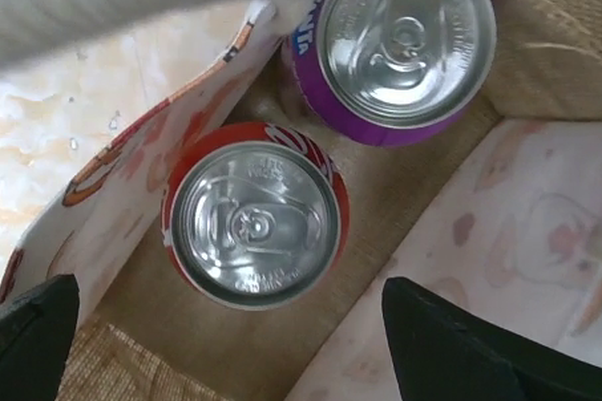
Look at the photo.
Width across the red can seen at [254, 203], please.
6.1 cm.

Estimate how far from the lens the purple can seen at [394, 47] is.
15.9 cm.

